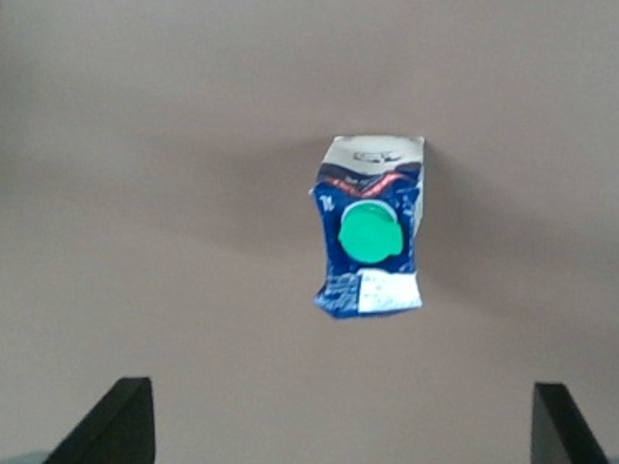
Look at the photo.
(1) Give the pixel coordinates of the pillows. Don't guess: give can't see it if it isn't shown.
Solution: can't see it
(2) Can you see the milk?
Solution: yes
